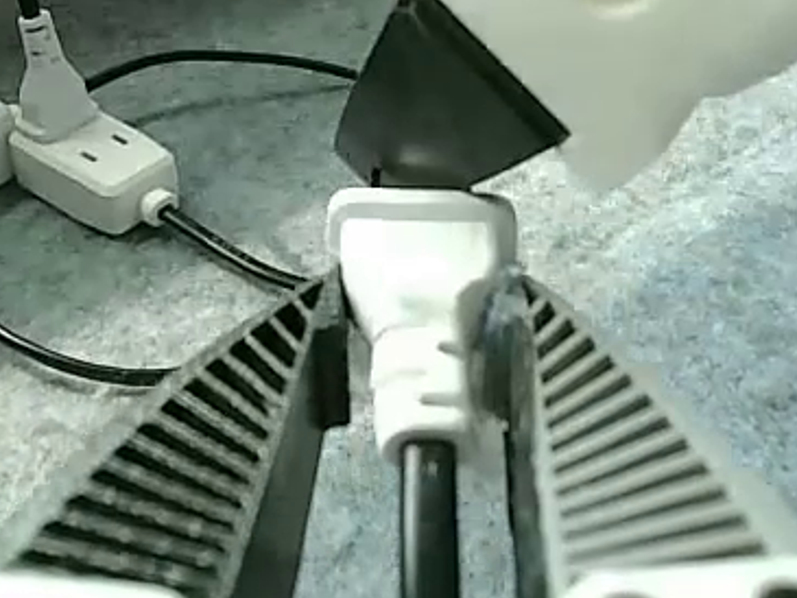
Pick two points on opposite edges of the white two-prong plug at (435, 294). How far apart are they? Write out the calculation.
Real size ~ 3.2 cm
Opposite edges: (414, 191), (464, 434)
Size in pixels = sqrt((464 - 414)**2 + (434 - 191)**2) = 248 px
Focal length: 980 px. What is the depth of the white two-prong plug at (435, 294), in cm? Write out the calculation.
Depth = focal length * real size / size in pixels = 980 * 3.2 / 248 = 12.6 cm
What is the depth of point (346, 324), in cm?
12.4
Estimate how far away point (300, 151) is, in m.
0.336
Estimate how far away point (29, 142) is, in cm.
30.2
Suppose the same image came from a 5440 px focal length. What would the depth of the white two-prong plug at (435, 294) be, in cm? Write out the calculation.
Depth = focal length * real size / size in pixels = 5440 * 3.2 / 248 = 70.2 cm
